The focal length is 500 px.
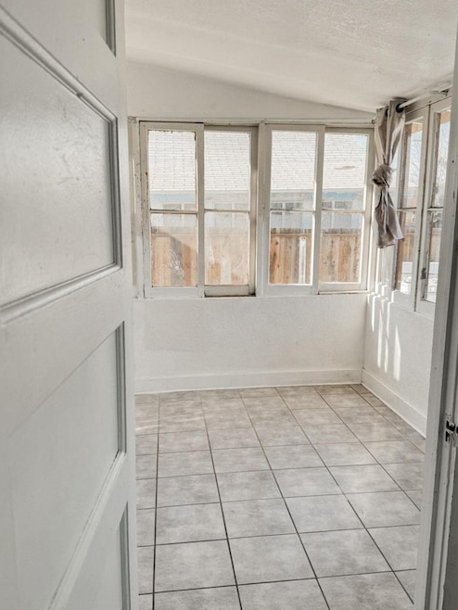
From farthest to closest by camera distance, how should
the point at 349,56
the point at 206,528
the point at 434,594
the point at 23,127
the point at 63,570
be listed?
the point at 349,56
the point at 206,528
the point at 434,594
the point at 63,570
the point at 23,127

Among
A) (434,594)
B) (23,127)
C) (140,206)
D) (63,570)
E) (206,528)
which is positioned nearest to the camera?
(23,127)

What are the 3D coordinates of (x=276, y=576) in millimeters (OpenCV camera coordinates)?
(206, 1171, 2113)

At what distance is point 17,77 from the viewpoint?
0.53 meters

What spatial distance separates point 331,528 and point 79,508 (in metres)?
1.99

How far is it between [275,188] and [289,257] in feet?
1.98

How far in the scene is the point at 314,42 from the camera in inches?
109

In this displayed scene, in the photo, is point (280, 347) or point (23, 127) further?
point (280, 347)

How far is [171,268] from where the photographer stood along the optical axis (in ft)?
14.3

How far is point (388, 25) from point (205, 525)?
8.44ft

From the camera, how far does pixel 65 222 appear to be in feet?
2.29

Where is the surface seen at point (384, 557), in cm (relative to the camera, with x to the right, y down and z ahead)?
(71, 115, 222)

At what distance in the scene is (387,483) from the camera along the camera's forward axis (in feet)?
9.43

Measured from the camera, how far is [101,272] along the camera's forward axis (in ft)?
2.89

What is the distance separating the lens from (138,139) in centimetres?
416

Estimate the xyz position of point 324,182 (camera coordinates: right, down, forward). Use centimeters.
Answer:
(82, -106, 433)

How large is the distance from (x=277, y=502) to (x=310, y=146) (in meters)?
2.94

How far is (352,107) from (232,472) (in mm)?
3039

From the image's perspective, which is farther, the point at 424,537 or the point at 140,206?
the point at 140,206

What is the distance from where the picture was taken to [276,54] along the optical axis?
10.2ft

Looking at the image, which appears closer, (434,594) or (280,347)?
(434,594)

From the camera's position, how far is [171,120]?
4.17 metres

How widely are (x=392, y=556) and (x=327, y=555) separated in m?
0.30
